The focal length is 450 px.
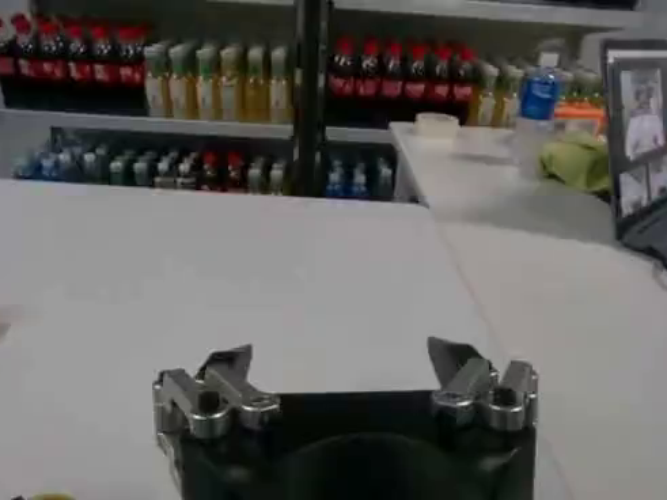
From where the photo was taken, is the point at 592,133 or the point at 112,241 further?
the point at 592,133

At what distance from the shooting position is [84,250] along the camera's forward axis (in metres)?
0.486

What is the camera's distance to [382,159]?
1532 millimetres

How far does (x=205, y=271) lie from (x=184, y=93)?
40.81 inches

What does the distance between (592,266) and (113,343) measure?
0.518 m

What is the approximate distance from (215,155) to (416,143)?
0.714 meters

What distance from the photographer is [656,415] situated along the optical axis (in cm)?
32.6

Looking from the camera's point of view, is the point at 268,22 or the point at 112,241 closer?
the point at 112,241

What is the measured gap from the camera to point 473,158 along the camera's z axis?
3.098ft

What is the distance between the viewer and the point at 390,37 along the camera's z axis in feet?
4.967

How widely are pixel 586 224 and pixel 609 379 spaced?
356mm

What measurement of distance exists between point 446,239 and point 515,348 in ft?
0.700

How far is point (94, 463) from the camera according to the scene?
0.261 metres

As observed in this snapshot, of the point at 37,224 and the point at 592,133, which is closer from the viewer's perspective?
the point at 37,224

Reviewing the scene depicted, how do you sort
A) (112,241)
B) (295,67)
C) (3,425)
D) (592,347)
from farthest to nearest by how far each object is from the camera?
(295,67), (112,241), (592,347), (3,425)

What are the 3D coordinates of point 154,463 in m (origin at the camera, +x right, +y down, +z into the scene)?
(-0.107, 0.128, 0.264)

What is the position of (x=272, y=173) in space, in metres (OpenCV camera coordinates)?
(-0.196, -0.244, 1.439)

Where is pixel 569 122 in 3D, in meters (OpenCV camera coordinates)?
(0.506, -0.272, 0.966)

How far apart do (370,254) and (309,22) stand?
0.864 m

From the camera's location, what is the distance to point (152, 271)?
1.501 feet

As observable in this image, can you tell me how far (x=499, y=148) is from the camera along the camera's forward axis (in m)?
1.026

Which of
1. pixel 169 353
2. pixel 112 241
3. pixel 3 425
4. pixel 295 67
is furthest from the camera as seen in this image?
pixel 295 67

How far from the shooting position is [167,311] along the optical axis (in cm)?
39.8
